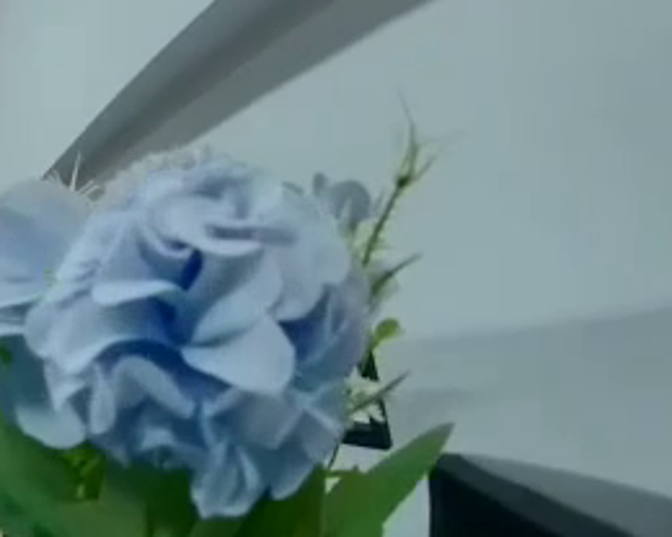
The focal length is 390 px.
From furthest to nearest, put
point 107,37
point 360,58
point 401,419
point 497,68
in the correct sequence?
1. point 107,37
2. point 360,58
3. point 497,68
4. point 401,419

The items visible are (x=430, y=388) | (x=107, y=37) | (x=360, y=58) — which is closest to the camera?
(x=430, y=388)

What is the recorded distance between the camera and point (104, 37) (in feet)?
2.553

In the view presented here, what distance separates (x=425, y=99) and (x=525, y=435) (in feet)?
1.724

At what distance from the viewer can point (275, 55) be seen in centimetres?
76.8

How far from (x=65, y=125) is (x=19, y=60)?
0.472 m

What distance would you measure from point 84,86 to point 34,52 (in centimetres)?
38.6

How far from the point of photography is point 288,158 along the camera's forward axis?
81.1 centimetres

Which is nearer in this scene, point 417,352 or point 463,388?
point 463,388

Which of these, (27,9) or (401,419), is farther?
(27,9)

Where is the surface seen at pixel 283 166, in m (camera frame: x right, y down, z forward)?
(-0.106, -0.218, 0.822)

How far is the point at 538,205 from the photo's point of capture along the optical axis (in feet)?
2.062

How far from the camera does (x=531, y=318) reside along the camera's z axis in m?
0.664

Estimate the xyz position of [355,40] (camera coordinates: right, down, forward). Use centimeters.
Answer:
(5.7, -41.9, 69.0)

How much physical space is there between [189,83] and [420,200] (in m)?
0.614

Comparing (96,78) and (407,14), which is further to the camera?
(96,78)

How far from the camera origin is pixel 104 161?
1101 mm

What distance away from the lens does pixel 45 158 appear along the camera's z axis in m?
1.035

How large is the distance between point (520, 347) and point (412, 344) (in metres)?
0.193

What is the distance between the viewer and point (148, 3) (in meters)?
0.692

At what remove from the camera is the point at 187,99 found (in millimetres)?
893

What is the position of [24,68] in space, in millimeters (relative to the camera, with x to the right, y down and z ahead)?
(-1047, -753, 997)

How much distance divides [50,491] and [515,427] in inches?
17.50
